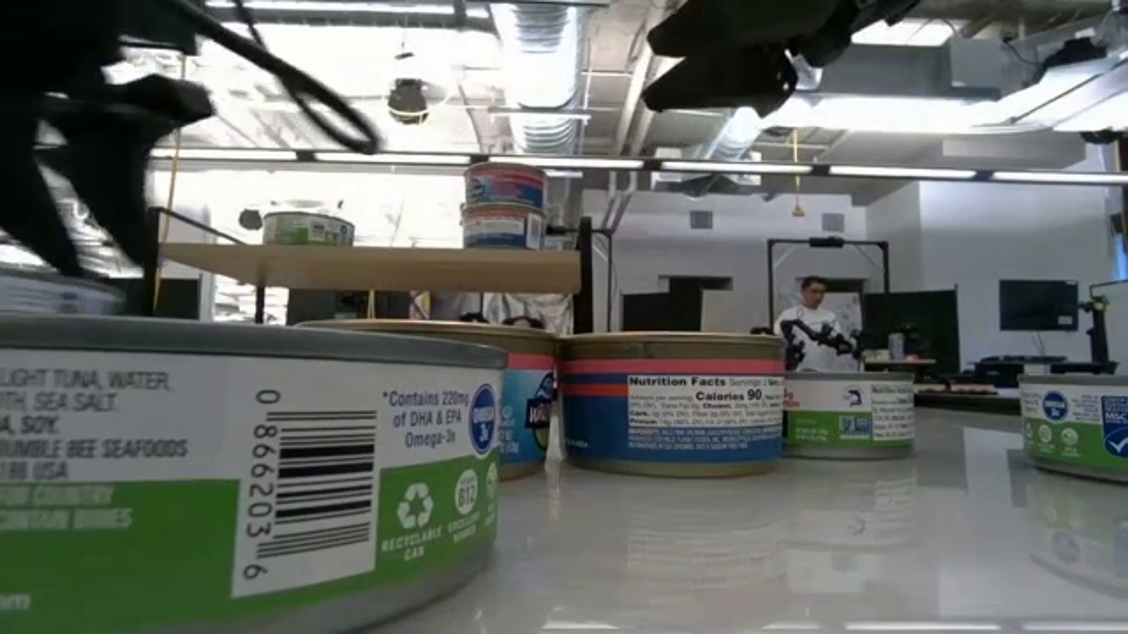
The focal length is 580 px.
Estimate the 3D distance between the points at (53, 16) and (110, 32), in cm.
2.3
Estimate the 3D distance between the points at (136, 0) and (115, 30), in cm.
1.5
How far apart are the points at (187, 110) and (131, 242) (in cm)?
8.1
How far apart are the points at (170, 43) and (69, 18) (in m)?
0.04
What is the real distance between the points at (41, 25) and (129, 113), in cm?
6.8
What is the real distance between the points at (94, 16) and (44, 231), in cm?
9.3
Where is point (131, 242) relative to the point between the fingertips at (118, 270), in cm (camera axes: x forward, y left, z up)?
1.3, 0.4, 1.5
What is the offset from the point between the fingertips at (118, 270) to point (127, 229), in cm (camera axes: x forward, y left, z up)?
1.2, 0.5, 2.1
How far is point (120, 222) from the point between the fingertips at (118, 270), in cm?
2.9
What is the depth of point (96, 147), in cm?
28.7
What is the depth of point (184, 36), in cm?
25.5
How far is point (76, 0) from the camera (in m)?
0.22
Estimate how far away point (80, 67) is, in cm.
27.2
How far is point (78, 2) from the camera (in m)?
0.22
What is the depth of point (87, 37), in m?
0.26
